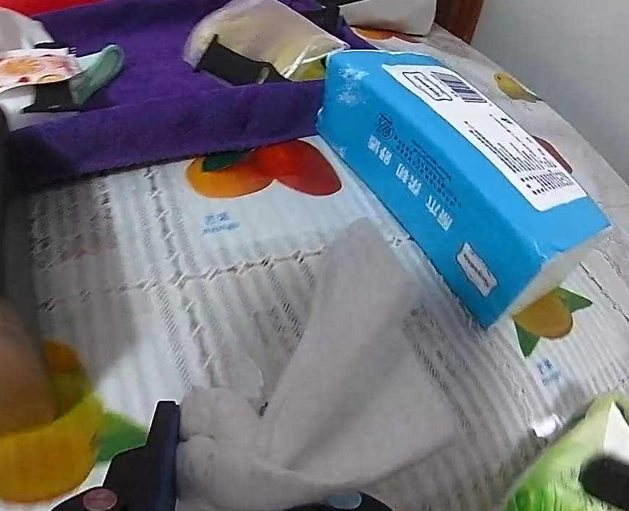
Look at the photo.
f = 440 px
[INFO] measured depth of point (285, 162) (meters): 0.243
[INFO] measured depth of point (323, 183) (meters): 0.240
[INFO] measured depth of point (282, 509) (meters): 0.071
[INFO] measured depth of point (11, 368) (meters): 0.093
